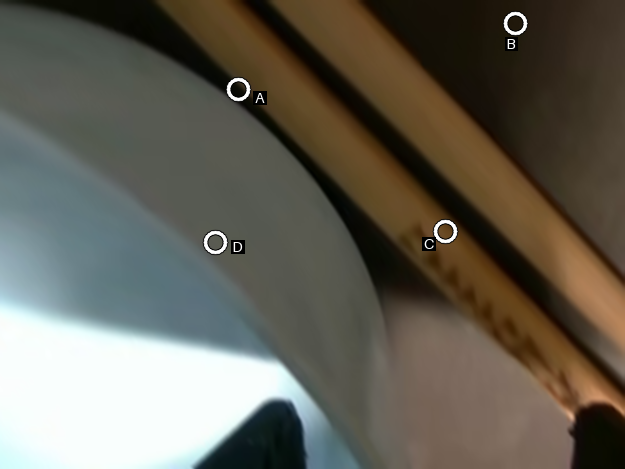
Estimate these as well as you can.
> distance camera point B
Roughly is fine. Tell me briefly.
Around 8 centimeters.
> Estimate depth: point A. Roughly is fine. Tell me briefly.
Close to 9 centimeters.
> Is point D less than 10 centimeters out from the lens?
Yes.
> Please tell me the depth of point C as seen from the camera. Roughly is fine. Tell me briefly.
Close to 9 centimeters.
